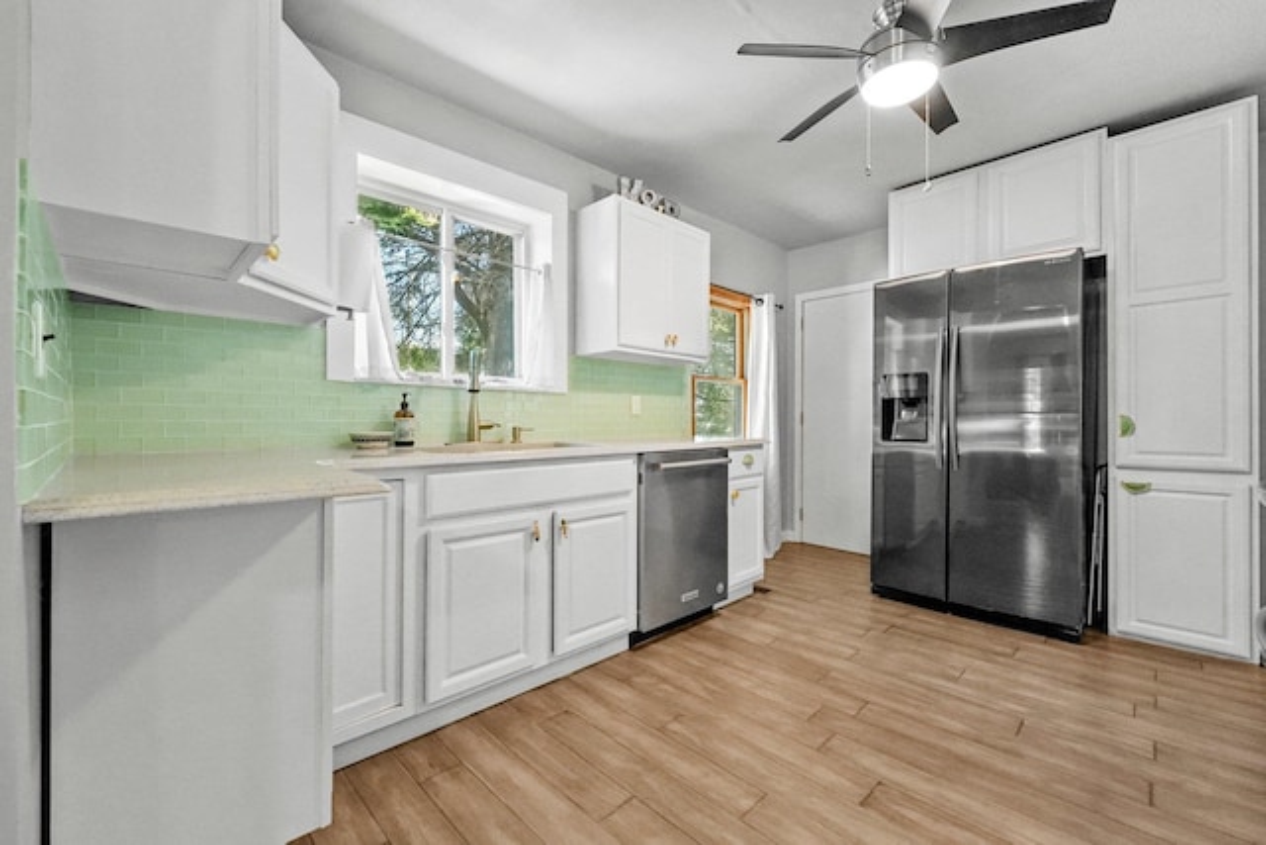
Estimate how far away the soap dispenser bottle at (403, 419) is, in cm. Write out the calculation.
Edges: (406, 392), (403, 446)
Physical span ≈ 21.9 cm
Apparent span = √((406 - 403)² + (446 - 392)²) = 54 px
Focal length ≈ 540 px
Distance from the camera = focal length × physical span / apparent span = 540 × 21.9 / 54 = 219.0 cm
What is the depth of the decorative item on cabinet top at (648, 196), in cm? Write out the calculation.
Edges: (617, 180), (680, 212)
Physical span ≈ 40.1 cm
Apparent span = √((680 - 617)² + (212 - 180)²) = 71 px
Distance from the camera = focal length × physical span / apparent span = 540 × 40.1 / 71 = 305.0 cm
